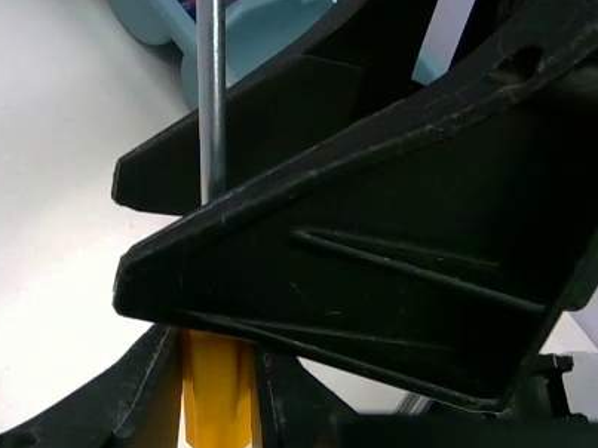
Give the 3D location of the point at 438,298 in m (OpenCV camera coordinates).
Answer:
(0.027, 0.015, 0.117)

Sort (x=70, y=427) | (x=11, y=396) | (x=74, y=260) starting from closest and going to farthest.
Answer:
(x=70, y=427) < (x=11, y=396) < (x=74, y=260)

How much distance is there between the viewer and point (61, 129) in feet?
1.586

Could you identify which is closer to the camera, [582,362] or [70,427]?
[70,427]

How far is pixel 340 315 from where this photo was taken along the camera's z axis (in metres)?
0.115

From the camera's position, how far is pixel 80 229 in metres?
0.454

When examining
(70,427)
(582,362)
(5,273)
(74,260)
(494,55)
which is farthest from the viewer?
(582,362)

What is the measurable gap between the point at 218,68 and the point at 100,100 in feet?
1.488

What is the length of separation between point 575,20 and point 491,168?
27 millimetres

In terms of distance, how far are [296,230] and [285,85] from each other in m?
0.065

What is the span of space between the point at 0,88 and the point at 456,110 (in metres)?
0.469

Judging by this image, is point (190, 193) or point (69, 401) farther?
point (190, 193)

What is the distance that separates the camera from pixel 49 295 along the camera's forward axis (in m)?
0.415

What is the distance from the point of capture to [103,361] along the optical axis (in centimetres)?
41.8

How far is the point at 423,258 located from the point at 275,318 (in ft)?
0.100

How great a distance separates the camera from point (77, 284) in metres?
0.432

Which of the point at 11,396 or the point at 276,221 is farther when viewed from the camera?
the point at 11,396

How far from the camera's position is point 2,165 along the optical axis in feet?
1.438

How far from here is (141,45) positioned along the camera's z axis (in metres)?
0.577

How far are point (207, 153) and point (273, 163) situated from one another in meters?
0.053

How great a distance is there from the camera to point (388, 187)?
0.106m

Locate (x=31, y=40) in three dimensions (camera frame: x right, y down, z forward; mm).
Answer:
(-238, -164, 505)

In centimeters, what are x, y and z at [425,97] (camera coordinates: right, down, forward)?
(2.1, -2.2, 10.4)
